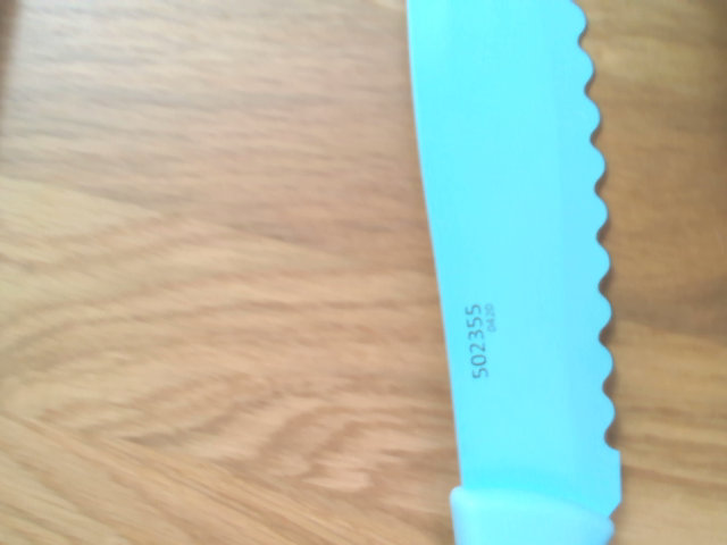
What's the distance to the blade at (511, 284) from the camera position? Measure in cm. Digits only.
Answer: 13.3
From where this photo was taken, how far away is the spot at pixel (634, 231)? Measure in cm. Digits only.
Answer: 13.8
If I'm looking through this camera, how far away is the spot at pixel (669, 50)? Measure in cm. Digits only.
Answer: 13.7
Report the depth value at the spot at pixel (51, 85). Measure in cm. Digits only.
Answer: 14.0
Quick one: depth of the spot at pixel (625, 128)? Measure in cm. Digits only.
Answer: 13.8
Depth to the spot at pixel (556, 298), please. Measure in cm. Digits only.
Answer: 13.3
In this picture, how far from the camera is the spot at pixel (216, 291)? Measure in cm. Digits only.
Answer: 14.1
